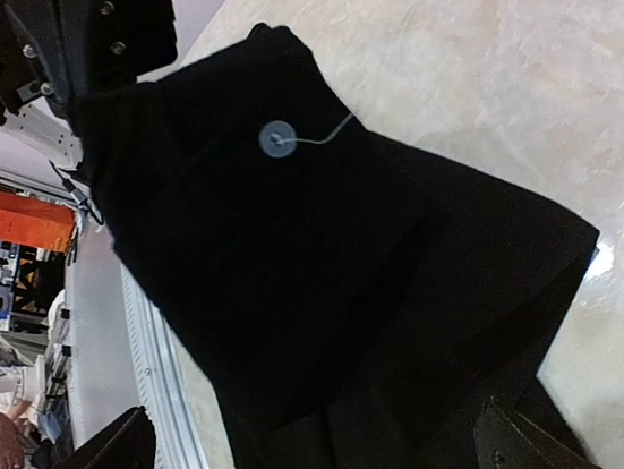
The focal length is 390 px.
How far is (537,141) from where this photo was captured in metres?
0.214

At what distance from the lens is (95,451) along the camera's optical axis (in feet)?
0.218

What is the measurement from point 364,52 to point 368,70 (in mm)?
26

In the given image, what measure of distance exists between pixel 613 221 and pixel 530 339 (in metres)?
0.083

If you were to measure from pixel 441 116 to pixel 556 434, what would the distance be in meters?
0.228

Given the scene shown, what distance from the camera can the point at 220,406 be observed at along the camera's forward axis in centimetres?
34.6

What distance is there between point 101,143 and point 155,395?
44.5 cm

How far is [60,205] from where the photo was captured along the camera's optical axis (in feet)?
3.441

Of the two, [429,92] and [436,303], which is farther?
[429,92]

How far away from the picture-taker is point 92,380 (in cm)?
65.1

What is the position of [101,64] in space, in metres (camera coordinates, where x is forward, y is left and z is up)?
(0.144, 0.095, 0.076)

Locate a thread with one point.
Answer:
(276, 137)

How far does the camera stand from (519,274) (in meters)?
0.203

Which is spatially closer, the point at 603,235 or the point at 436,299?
the point at 603,235

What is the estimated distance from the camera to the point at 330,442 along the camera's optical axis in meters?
0.257

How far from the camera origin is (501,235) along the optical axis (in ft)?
0.712

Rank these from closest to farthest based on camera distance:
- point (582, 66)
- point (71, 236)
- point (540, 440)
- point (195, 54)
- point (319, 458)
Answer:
point (540, 440), point (582, 66), point (319, 458), point (195, 54), point (71, 236)

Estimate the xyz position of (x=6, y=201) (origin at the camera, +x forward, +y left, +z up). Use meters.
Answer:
(0.912, 0.923, 0.100)
